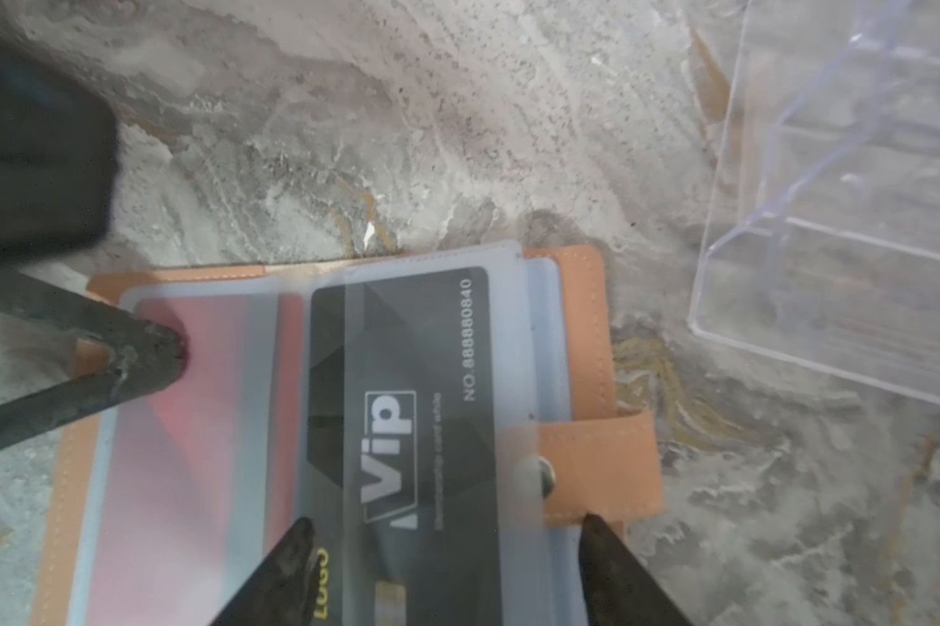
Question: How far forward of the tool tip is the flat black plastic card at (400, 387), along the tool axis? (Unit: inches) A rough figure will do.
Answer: Around 1 in to go.

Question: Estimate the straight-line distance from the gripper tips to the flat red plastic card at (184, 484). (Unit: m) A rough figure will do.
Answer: 0.08 m in a straight line.

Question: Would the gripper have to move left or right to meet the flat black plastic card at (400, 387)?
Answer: The answer is left.

